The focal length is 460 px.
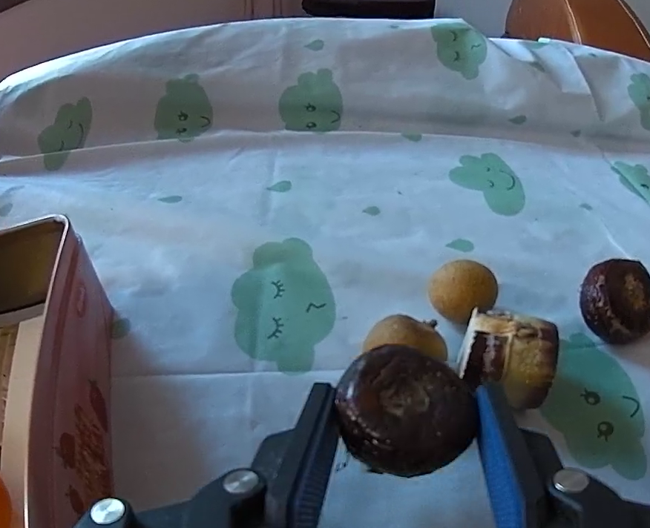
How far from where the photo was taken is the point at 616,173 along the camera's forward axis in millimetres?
268

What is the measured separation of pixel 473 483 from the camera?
0.125 m

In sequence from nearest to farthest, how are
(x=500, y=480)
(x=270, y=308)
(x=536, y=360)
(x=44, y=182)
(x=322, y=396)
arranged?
(x=500, y=480), (x=322, y=396), (x=536, y=360), (x=270, y=308), (x=44, y=182)

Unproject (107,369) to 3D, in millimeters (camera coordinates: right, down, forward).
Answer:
(-86, 39, 159)

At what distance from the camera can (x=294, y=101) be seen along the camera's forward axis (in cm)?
29.8

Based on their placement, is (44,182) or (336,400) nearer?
(336,400)

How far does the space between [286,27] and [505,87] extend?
0.171m

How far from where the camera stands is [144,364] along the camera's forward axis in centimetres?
16.4

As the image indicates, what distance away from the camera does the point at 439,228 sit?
221mm

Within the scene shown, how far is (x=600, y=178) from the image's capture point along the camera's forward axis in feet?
0.862

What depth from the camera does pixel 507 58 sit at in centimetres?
29.9

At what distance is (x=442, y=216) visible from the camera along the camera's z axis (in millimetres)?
228

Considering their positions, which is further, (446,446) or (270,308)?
(270,308)

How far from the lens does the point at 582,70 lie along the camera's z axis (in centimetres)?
30.5

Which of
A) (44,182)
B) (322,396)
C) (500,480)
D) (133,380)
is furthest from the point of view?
(44,182)

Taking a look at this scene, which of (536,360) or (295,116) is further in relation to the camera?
(295,116)

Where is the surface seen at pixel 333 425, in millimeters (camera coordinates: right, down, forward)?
(1, 38, 103)

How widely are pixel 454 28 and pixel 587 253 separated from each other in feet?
0.714

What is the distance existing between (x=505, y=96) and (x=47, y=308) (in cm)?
30.8

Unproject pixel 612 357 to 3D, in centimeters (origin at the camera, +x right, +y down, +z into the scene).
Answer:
(11.7, 3.8, 15.6)

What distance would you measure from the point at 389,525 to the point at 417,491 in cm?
1.4

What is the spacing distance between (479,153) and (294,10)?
7.401ft

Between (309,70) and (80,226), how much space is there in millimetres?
182
